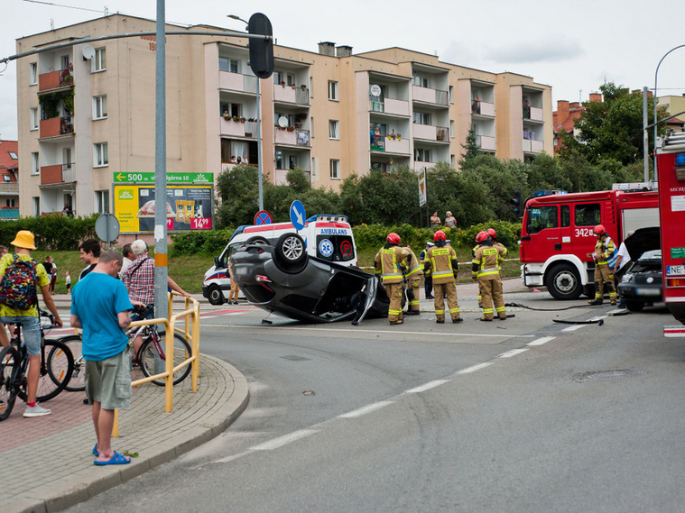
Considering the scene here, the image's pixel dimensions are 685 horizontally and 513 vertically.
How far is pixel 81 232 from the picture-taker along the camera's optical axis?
3946 centimetres

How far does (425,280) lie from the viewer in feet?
76.4

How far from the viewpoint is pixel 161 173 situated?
962cm

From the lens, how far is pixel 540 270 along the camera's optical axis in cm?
1988

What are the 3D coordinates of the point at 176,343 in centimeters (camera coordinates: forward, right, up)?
(898, -188, -99)

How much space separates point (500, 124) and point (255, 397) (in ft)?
182

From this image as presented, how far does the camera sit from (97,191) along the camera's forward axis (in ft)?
141

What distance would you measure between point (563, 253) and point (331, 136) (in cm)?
3212

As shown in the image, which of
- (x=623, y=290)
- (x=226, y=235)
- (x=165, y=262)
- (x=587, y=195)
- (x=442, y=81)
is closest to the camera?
(x=165, y=262)

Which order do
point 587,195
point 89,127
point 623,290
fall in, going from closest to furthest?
point 623,290, point 587,195, point 89,127

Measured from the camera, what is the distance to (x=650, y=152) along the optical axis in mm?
67515

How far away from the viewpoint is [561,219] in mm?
19502

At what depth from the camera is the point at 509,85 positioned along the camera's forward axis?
6089cm

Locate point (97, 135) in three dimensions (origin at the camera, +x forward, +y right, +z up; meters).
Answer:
(42.25, -13.01, 6.43)

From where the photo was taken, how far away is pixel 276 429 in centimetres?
742

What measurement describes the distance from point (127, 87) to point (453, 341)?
106 feet

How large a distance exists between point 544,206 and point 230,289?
408 inches

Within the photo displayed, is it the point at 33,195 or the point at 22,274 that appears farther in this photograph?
the point at 33,195

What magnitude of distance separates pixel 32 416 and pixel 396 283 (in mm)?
9110

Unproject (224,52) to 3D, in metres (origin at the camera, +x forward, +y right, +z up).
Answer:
(44.20, -6.59, 11.37)

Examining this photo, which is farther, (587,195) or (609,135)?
(609,135)

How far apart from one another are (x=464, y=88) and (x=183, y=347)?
51.3 meters

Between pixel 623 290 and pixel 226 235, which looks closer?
pixel 623 290
